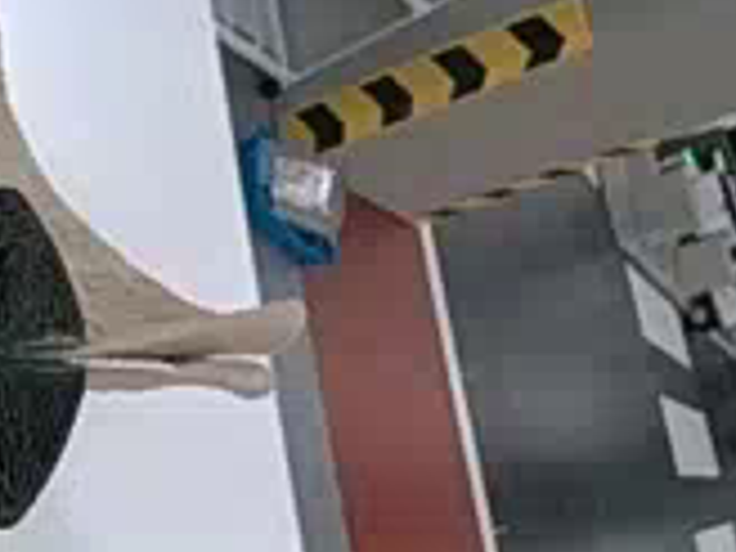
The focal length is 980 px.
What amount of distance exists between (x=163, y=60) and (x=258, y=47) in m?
1.869

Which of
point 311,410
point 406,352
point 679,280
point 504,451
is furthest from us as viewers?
point 679,280

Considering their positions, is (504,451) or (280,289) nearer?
(280,289)

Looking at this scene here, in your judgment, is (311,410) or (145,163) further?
(311,410)

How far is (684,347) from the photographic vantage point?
818.7 centimetres

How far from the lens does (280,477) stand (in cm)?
52.0

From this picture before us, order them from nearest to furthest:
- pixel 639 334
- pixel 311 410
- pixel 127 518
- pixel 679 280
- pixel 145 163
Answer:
pixel 127 518
pixel 145 163
pixel 311 410
pixel 639 334
pixel 679 280

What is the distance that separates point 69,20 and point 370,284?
2365mm

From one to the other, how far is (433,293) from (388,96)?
1043 mm

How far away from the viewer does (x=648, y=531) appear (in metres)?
5.035

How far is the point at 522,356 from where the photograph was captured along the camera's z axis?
398.7 cm

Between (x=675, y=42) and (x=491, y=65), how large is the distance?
0.435 m

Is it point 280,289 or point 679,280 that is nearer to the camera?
point 280,289

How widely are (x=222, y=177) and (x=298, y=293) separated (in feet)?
6.167

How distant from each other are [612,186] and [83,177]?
21.730ft

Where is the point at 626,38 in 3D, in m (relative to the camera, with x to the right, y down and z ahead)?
(0.585, -0.534, 2.222)

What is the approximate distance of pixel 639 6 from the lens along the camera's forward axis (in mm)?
2127

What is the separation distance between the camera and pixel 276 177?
224.9cm

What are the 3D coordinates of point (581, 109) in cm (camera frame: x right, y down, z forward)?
(55.3, -42.5, 253.5)

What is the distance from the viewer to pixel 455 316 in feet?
11.262

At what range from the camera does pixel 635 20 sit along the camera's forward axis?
2161mm

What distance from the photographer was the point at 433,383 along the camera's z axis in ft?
9.967

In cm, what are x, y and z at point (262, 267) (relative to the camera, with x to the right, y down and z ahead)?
(-24.1, -1.7, 228.2)
